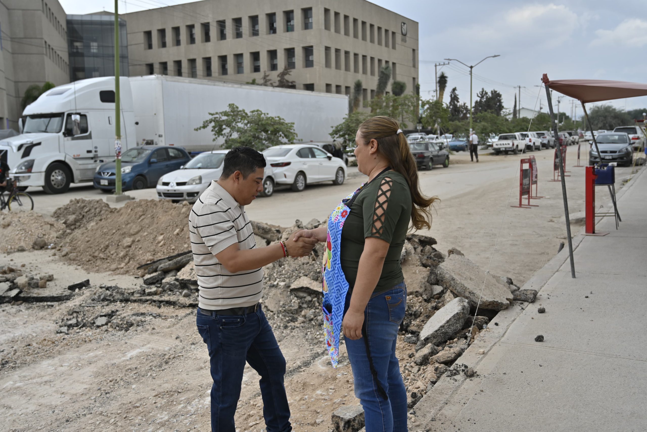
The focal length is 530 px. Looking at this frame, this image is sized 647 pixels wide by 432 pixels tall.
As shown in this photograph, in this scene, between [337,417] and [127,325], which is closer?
[337,417]

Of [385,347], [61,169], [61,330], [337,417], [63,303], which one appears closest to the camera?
[385,347]

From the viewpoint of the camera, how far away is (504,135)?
140 ft

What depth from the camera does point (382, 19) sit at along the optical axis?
68.4 metres

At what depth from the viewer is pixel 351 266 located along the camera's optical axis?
8.41 ft

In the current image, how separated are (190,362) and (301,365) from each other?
104 cm

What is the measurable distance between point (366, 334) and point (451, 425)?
3.82 ft

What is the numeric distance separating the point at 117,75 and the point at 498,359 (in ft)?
53.7

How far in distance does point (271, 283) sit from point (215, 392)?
3869 millimetres

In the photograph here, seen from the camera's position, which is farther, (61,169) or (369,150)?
(61,169)

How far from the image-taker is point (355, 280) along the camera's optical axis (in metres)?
2.48

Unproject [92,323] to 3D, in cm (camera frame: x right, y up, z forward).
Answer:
(-261, -121, 602)

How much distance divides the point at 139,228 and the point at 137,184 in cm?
965

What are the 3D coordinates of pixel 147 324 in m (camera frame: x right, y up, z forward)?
(-1.98, -1.22, 6.02)

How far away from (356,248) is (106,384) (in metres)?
3.06

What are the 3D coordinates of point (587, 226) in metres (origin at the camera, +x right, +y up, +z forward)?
(4.77, -0.20, 9.64)

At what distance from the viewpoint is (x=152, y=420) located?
383 cm

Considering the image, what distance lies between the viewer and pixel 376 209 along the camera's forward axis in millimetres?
2408

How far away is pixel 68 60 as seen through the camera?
59719mm

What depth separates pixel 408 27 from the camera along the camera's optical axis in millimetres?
74938

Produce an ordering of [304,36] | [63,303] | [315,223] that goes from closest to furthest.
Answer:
[63,303]
[315,223]
[304,36]

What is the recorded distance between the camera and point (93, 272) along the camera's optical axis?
342 inches

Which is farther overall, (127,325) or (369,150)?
(127,325)
